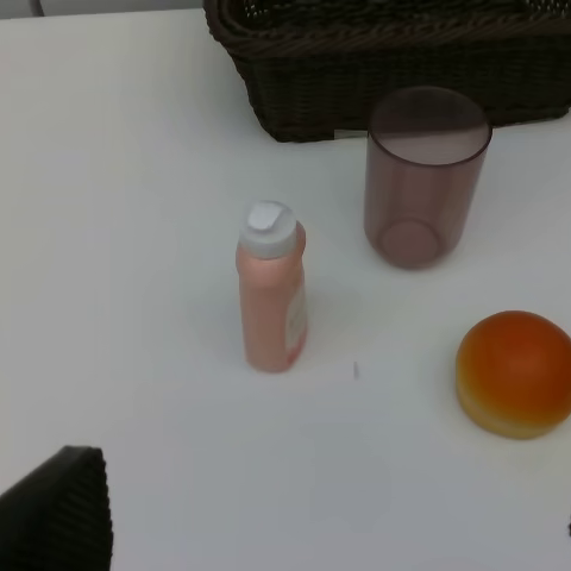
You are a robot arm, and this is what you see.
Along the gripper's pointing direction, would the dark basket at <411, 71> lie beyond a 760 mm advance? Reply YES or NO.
NO.
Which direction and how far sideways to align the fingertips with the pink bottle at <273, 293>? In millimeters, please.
26 mm to the left.
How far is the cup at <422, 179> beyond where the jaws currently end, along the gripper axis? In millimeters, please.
276 mm.
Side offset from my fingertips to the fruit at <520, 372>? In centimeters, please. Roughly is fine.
10 cm to the right.
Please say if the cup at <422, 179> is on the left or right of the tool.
Right.
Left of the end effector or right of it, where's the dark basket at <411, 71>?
Right.
